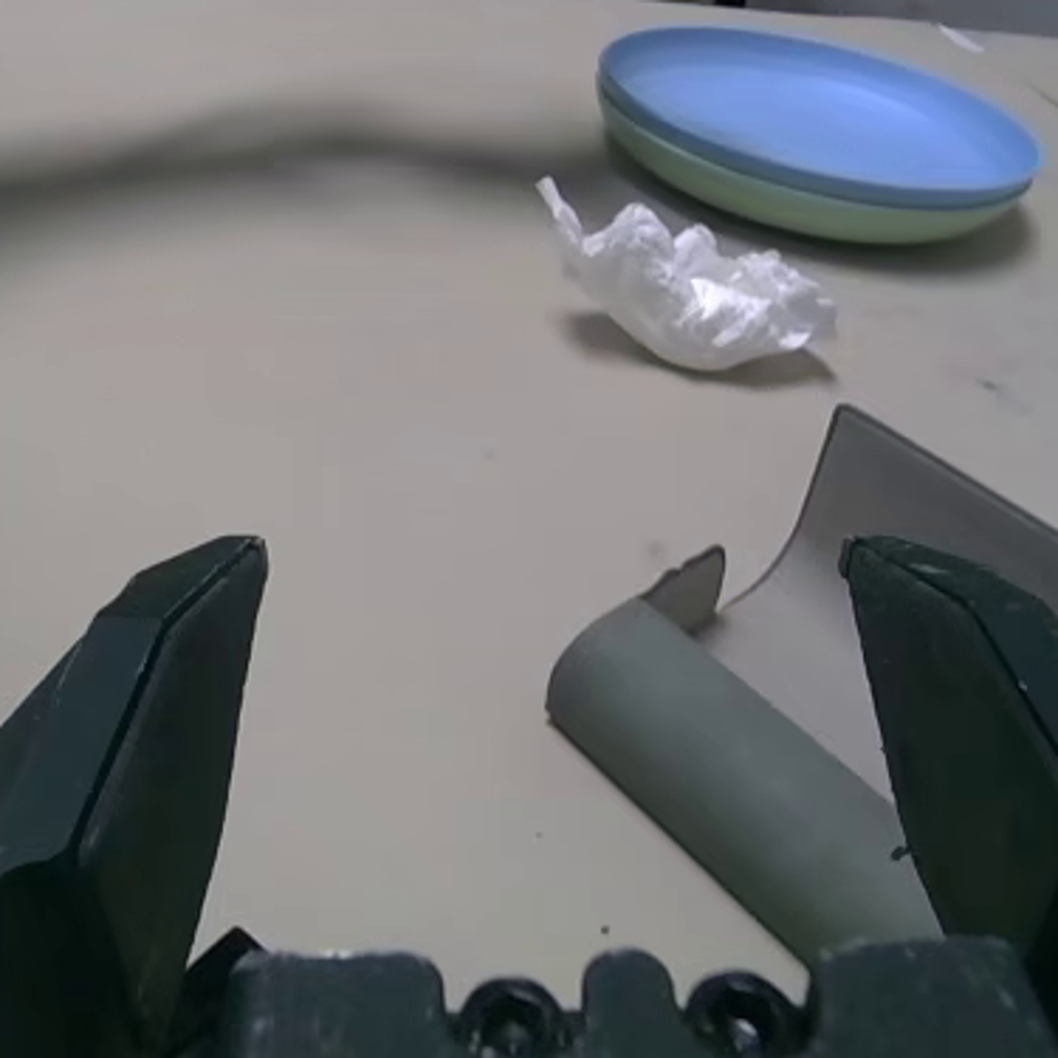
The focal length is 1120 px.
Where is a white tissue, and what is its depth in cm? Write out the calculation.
Position in the image: (709, 311)
Edge pixels: (562, 250), (815, 340)
Apparent span = √((815 - 562)² + (340 - 250)²) = 269 px
Physical span ≈ 8.4 cm
Depth = focal length × physical span / apparent span = 1120 × 8.4 / 269 = 35.0 cm
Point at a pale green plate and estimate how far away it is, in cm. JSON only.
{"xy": [751, 198], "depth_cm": 42.7}
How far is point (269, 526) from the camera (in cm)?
26.6
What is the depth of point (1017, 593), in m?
0.10
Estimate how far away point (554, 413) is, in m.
0.32
